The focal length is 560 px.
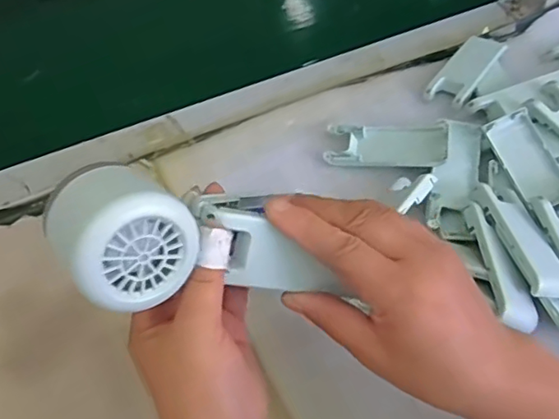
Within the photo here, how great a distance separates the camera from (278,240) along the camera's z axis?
11.13 inches

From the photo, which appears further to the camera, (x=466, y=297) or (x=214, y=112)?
(x=214, y=112)

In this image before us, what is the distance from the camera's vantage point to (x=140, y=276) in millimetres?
250

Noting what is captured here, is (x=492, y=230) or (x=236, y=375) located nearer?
(x=236, y=375)

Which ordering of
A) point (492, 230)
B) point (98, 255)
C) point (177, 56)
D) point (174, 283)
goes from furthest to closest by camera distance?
point (177, 56)
point (492, 230)
point (174, 283)
point (98, 255)

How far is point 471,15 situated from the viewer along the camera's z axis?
1.991 feet

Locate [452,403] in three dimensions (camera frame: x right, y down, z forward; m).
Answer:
(0.085, 0.096, 0.274)

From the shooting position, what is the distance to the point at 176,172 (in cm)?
47.5

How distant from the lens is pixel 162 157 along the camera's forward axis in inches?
19.04

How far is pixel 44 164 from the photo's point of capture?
488 millimetres

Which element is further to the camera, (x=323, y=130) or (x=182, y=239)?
(x=323, y=130)

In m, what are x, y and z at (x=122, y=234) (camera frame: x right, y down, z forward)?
(-0.066, 0.011, 0.238)

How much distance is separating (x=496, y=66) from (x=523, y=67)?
51 millimetres

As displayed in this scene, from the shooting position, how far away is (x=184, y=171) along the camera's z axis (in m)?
0.475

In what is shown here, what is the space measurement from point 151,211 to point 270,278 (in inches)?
3.04

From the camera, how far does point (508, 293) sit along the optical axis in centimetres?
38.4

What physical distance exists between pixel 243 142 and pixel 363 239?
0.249 m

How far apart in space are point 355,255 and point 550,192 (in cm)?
25.0

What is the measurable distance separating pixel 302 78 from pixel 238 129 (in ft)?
0.323

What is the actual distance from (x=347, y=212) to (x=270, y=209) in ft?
0.126

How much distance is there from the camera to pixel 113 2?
0.801 m

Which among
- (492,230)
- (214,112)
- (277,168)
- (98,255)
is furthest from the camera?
(214,112)

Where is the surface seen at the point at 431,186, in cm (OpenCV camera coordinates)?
(11.8, -1.8, 43.4)
